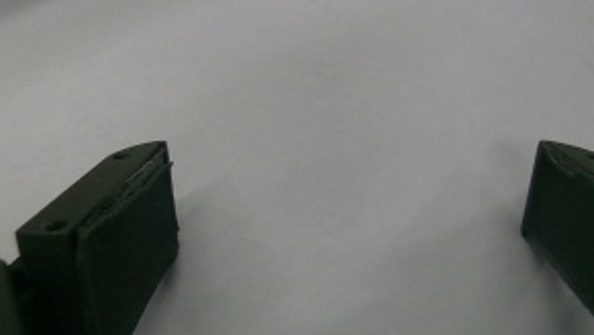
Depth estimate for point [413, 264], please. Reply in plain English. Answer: Point [413, 264] lies at roughly 10.0 cm from the camera.
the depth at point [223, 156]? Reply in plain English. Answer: The depth of point [223, 156] is 11.5 cm.
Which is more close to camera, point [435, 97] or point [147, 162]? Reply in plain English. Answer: In this photo, of point [435, 97] and point [147, 162], the one closer to the camera is point [147, 162].
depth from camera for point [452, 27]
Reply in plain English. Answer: The camera is separated from point [452, 27] by 13.0 cm.
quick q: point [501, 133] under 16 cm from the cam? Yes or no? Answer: yes
